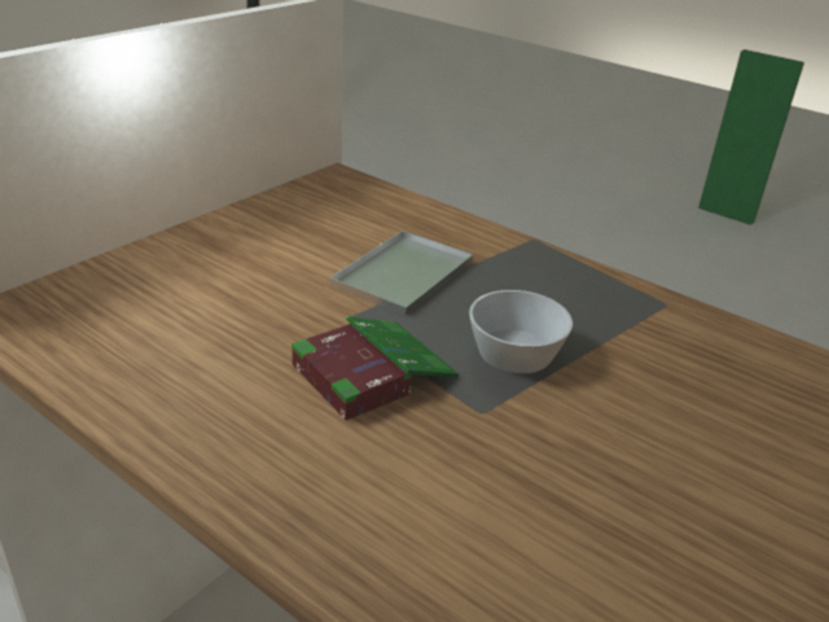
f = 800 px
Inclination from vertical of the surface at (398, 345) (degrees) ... 65
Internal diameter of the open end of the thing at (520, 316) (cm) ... 12.3
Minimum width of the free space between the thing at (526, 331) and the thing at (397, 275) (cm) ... 10.2
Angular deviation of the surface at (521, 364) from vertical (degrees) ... 20
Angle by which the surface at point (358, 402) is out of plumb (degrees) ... 1
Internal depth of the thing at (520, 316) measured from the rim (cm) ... 5.0
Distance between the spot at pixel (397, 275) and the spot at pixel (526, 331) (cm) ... 22.2
